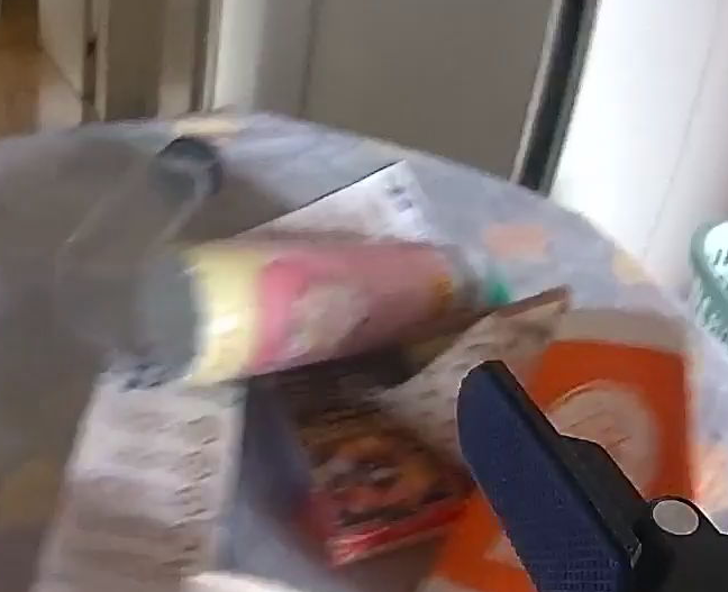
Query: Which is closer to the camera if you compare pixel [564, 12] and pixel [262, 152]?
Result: The nearer one is pixel [262, 152].
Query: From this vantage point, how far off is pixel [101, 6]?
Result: 2128 mm from the camera.
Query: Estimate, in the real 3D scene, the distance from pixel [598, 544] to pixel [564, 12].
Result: Roughly 763 mm.
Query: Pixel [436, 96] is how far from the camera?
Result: Looks like 944 mm.
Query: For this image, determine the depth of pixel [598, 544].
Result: Around 79 mm.
